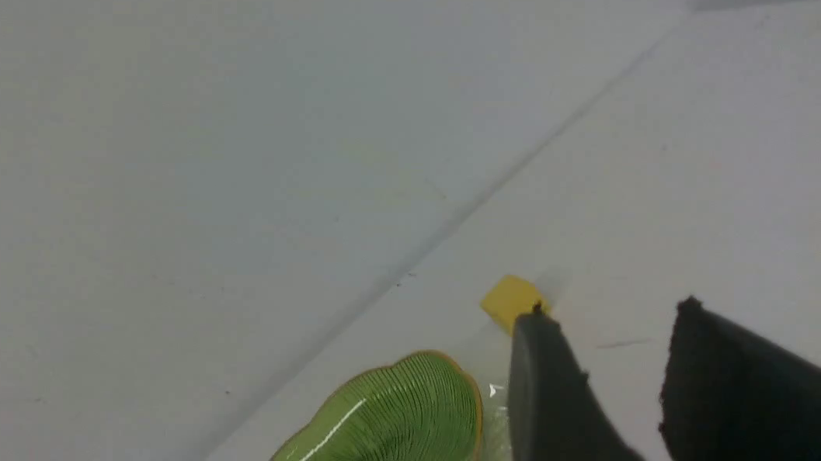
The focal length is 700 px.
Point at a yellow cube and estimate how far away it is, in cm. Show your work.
Pixel: (509, 300)
Edge pixels: (495, 323), (535, 285)
Size in the image = √((535 - 495)² + (323 - 285)²) = 55 px
Physical size ≈ 4.2 cm
Depth = focal length × physical size / size in the image = 700 × 4.2 / 55 = 53.5 cm
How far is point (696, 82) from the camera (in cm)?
65.9
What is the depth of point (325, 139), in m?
0.762
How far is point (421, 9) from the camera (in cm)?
72.9
